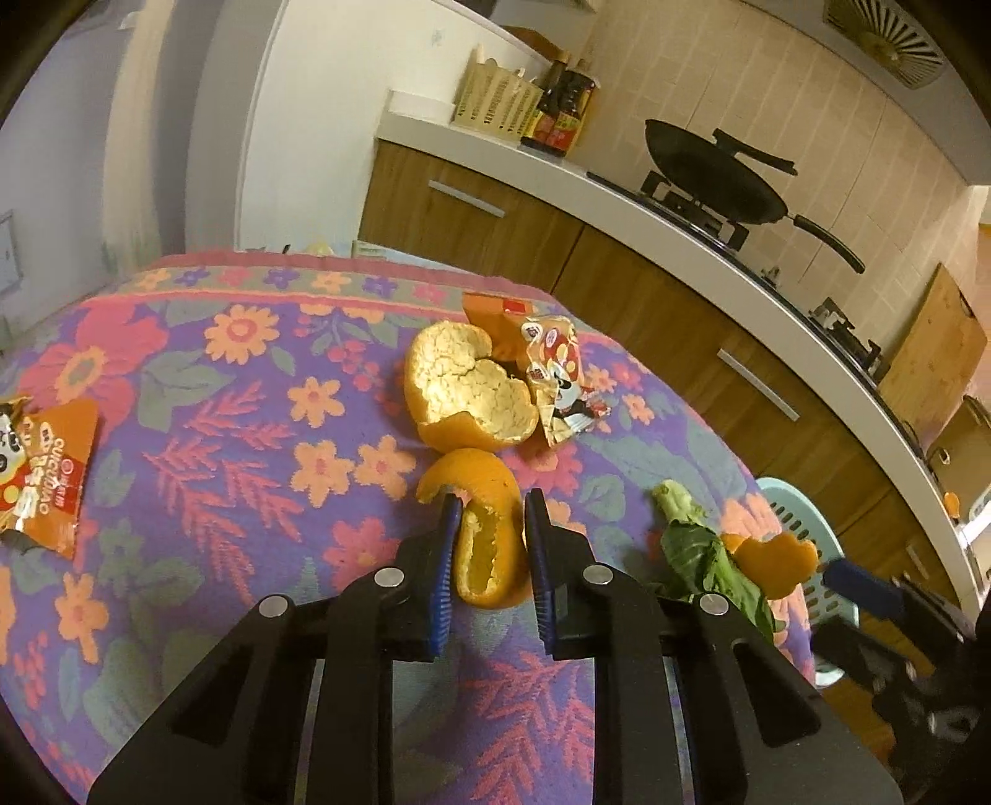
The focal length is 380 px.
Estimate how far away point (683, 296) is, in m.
0.41
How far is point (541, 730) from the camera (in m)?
0.10
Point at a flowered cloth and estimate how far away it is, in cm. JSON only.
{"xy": [259, 459], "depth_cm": 14.1}
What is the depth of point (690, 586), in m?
0.14
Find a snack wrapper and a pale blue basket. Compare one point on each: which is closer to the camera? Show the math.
Snack wrapper: pixel (569, 406), depth ≈ 21.7 cm
Pale blue basket: pixel (796, 513), depth ≈ 38.3 cm
Depths: 21.7 < 38.3
Answer: snack wrapper
